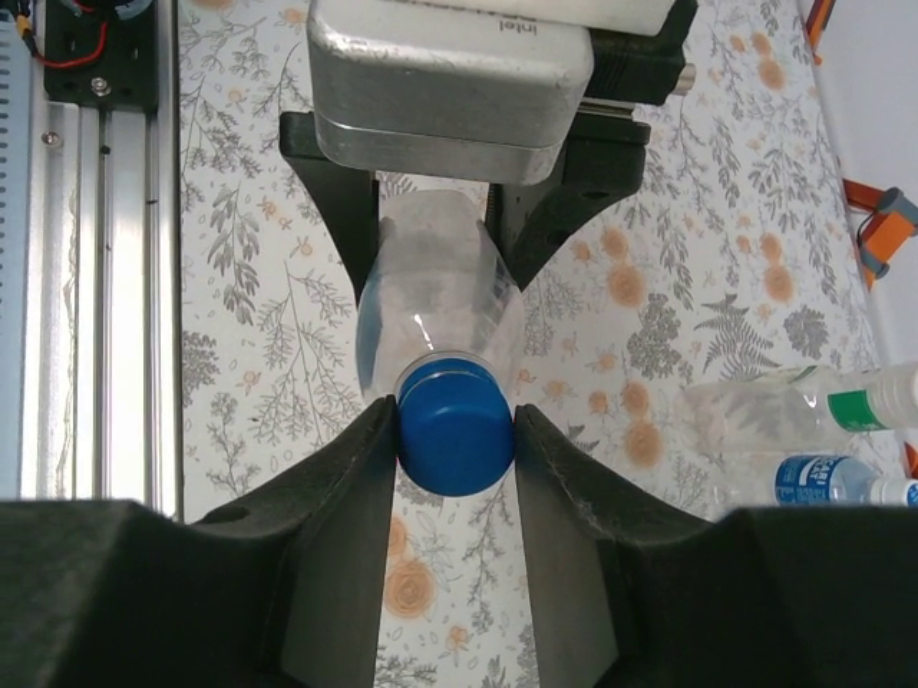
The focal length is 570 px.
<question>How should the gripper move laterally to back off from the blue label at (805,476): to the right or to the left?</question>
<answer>left</answer>
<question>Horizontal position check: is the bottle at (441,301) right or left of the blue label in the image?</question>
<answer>left</answer>
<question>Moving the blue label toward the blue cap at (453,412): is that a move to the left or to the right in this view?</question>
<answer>left</answer>
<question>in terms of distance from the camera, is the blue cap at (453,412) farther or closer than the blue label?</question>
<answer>closer</answer>
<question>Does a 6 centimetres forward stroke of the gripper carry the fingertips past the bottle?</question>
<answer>yes</answer>
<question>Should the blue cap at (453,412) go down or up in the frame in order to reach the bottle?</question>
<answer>up</answer>
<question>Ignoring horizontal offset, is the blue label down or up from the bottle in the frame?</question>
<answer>down</answer>
